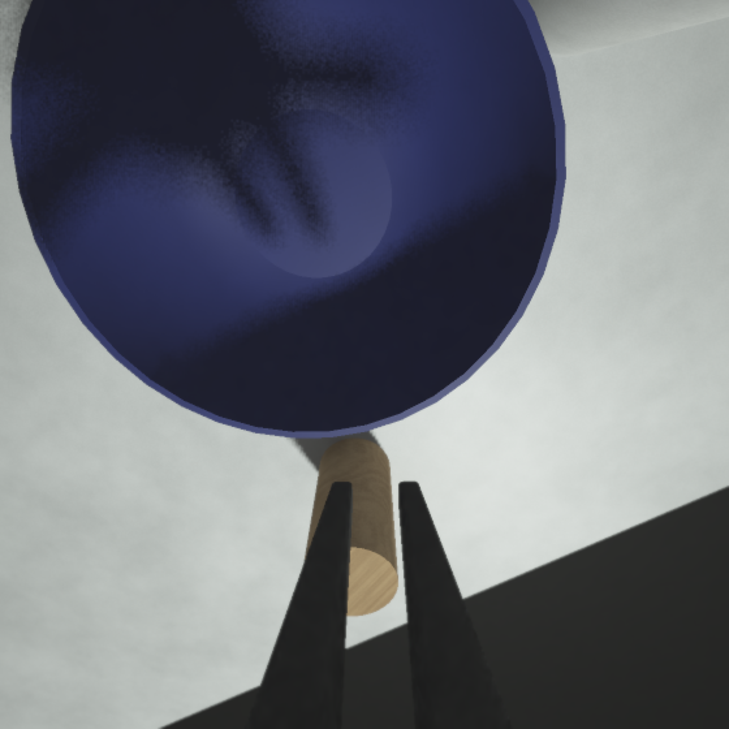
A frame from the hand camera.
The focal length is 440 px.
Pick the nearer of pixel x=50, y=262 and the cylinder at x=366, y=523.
pixel x=50, y=262
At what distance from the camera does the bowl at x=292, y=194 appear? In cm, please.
19.7 cm
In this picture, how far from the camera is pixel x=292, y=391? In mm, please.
193 mm
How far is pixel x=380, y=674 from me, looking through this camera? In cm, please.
185.2 cm
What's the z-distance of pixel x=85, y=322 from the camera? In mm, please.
158 mm
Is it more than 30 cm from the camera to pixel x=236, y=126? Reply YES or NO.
NO
